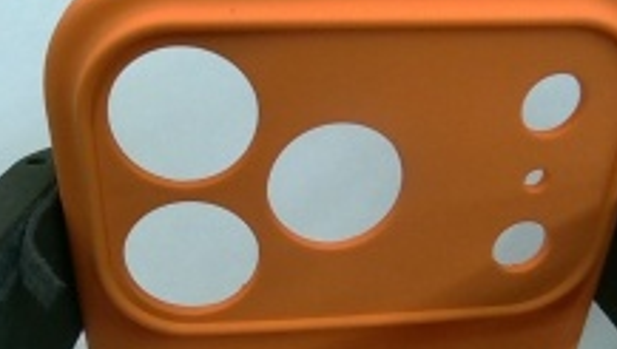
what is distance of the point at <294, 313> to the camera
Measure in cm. 7.8 cm
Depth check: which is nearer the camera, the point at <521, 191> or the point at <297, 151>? The point at <521, 191>
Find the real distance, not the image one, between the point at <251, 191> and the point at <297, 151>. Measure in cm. 23.5 cm
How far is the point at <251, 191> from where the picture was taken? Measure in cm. 7.0 cm
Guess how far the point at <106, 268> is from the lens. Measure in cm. 7.2 cm
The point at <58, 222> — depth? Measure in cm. 7.7 cm
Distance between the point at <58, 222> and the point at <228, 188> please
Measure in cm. 2.4 cm
